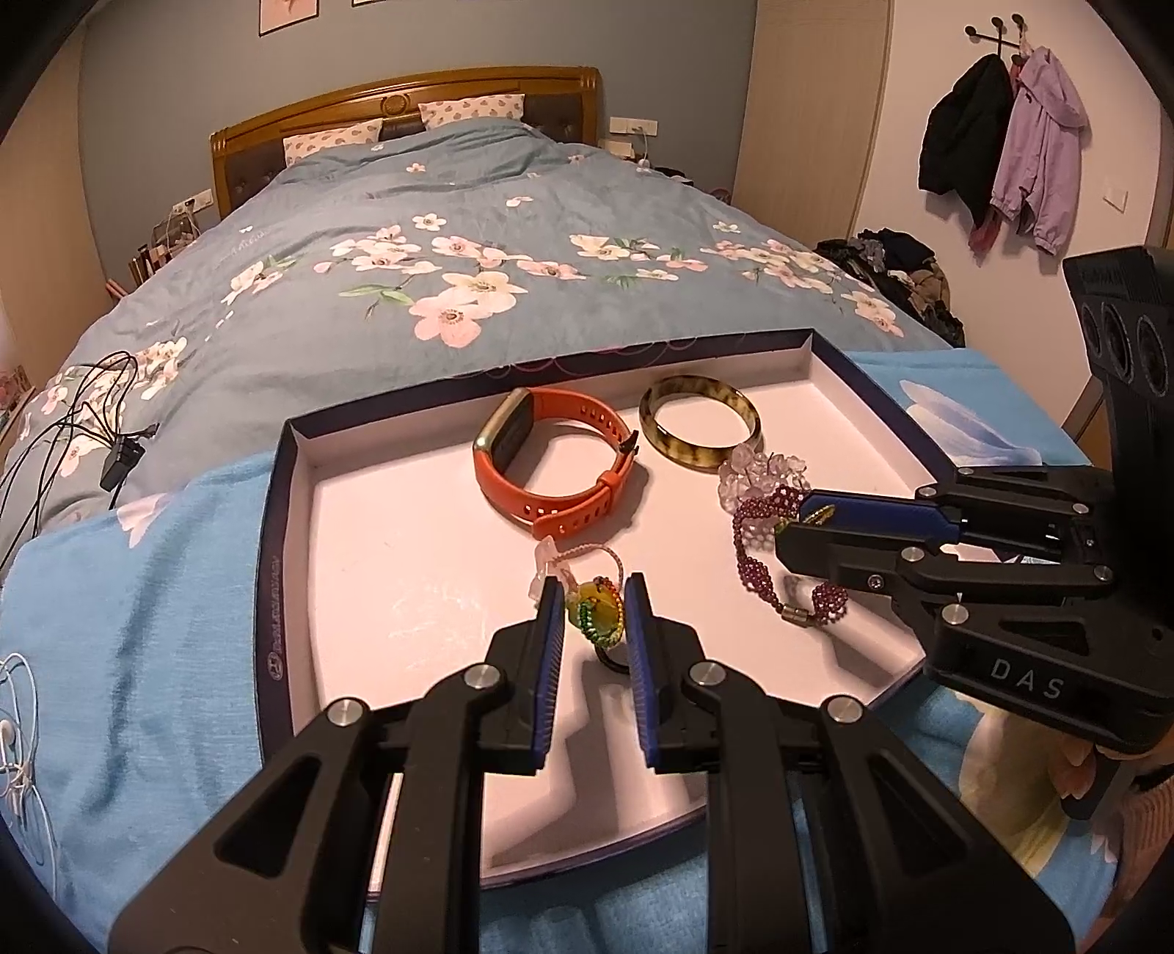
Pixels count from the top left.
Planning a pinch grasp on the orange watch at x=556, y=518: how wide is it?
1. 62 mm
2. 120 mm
1.
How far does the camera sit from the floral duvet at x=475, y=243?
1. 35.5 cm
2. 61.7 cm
2.
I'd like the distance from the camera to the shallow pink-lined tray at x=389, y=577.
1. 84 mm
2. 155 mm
2.
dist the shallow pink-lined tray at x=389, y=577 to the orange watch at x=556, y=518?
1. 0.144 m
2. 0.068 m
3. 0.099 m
2.
